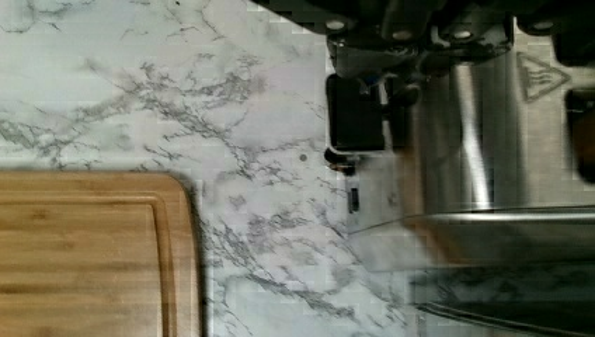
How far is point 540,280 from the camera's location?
0.348 metres

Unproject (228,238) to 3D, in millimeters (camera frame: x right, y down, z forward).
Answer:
(-60, 58, 339)

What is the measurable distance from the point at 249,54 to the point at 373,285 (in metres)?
0.218

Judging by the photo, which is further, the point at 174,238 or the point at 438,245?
the point at 174,238

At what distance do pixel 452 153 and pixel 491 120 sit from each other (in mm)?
21

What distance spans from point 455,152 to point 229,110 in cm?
22.0

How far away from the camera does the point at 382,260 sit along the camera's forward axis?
0.258 meters

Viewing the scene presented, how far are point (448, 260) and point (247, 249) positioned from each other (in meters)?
0.183

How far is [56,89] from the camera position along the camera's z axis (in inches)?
13.99

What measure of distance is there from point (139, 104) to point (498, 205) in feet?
0.945

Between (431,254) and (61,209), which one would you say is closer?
(431,254)

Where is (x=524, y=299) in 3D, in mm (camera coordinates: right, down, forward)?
(174, 107, 344)

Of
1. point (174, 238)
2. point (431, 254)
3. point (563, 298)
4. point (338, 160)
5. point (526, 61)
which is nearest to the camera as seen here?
point (526, 61)

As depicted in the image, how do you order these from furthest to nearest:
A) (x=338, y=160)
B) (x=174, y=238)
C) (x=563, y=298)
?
1. (x=563, y=298)
2. (x=174, y=238)
3. (x=338, y=160)

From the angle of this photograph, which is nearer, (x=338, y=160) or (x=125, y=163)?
(x=338, y=160)

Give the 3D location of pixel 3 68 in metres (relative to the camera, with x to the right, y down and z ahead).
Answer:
(-0.248, -0.079, 0.356)

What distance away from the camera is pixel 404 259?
22.0cm

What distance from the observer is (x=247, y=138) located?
357mm

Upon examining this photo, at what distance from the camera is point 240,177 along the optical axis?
1.148 feet

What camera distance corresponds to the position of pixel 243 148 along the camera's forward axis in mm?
355

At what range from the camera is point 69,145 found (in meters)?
0.347

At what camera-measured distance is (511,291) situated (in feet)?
1.131

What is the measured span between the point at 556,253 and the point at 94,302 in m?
0.288
